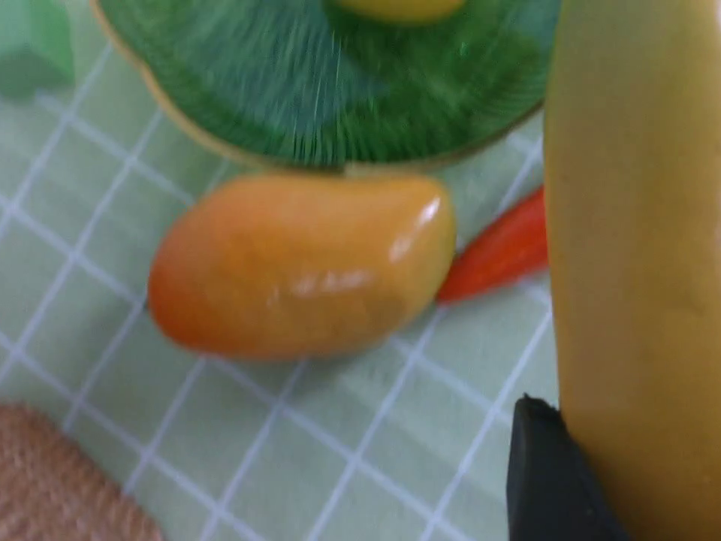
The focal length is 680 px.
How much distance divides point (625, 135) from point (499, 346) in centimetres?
17.1

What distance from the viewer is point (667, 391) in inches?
3.13

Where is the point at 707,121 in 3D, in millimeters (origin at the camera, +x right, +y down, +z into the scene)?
(39, -17, 75)

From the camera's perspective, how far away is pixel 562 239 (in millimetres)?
89

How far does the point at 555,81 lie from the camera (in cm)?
8.8

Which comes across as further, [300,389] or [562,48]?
[300,389]

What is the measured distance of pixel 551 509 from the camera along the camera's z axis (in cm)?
8.4

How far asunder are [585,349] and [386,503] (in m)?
0.17

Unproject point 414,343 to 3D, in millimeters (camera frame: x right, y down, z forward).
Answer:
(20, 27, 253)

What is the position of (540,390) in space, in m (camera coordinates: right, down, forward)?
(0.064, 0.043, 0.238)

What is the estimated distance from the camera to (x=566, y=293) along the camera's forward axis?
0.292ft

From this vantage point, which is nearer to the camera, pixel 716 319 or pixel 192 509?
pixel 716 319

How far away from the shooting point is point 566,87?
0.09 m

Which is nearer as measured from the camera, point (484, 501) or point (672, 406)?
point (672, 406)

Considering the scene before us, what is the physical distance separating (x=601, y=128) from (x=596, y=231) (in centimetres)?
1.3

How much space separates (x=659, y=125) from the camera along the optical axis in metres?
0.08

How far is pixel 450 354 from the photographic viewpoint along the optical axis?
0.815 ft

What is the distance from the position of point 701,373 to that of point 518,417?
0.04 metres

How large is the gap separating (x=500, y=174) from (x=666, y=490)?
7.08 inches

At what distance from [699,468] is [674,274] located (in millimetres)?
25

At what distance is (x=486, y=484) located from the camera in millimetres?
236
